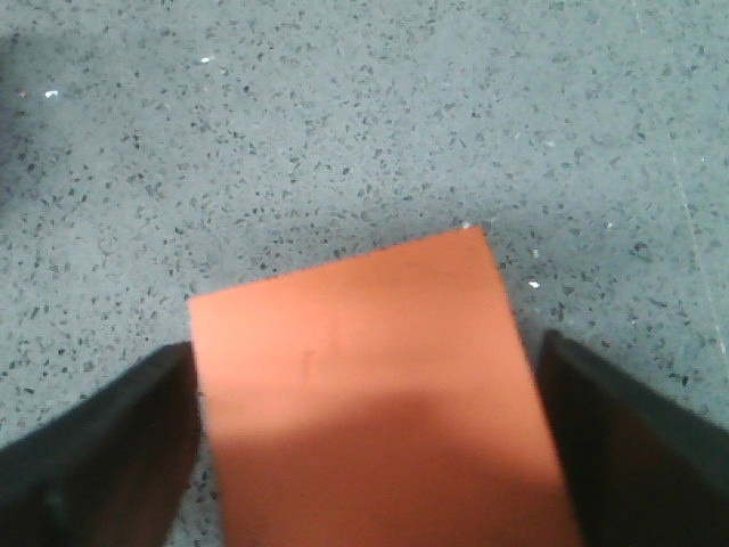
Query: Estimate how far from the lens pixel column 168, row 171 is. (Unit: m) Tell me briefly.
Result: Approximately 0.179 metres.
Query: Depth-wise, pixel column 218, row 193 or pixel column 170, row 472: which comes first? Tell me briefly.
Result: Pixel column 170, row 472 is closer.
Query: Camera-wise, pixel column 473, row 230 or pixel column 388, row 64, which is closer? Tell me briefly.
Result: pixel column 473, row 230
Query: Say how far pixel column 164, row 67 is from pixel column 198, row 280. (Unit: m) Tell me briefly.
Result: About 0.077 metres.
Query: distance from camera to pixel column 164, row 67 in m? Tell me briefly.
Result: Maybe 0.191 metres.
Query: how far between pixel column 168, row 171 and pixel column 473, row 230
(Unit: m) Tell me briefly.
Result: Looks like 0.111 metres.
